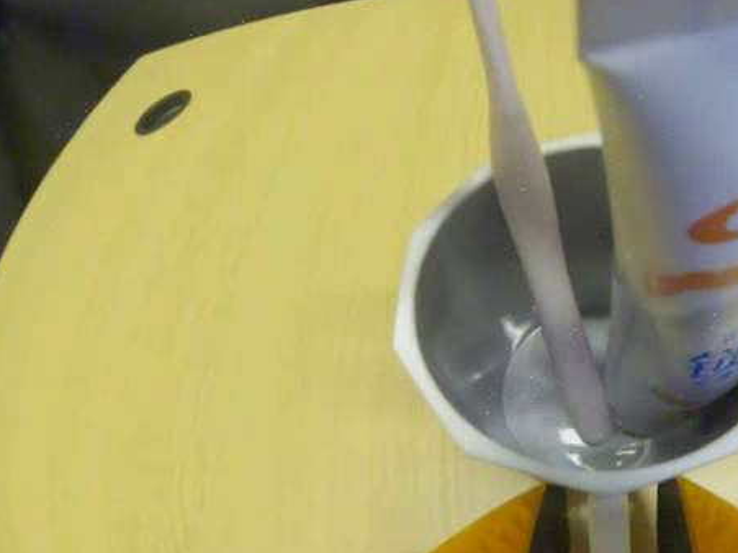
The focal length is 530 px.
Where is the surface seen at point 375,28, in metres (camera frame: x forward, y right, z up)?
(0.394, -0.014, 0.227)

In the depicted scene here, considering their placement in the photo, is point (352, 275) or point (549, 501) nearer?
point (549, 501)

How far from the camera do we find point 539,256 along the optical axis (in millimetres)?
110

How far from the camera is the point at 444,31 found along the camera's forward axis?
35.9 centimetres

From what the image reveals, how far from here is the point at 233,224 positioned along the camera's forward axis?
292 millimetres

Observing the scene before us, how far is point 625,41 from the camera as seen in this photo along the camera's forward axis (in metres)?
0.034

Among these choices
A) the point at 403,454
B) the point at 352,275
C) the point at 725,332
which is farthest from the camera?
the point at 352,275

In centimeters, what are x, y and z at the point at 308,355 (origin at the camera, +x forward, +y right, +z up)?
(22.5, -2.8, -3.8)

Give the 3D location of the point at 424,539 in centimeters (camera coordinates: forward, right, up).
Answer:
(16.5, 1.0, -10.4)

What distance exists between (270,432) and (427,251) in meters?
0.139

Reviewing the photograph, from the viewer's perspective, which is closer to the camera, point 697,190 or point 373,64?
point 697,190

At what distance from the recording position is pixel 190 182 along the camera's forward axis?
0.335 metres

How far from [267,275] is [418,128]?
4.93 inches

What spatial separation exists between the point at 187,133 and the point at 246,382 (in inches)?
9.61

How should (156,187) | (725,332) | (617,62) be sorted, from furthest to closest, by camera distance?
1. (156,187)
2. (725,332)
3. (617,62)

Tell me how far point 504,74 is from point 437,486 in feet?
0.502

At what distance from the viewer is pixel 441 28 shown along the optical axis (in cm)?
36.5

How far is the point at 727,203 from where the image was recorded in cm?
4.2

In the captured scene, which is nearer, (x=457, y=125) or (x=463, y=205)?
(x=463, y=205)

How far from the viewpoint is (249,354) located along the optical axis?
237 millimetres

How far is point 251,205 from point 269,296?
74 millimetres

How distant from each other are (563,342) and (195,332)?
19.6cm

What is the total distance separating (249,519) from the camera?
0.193m
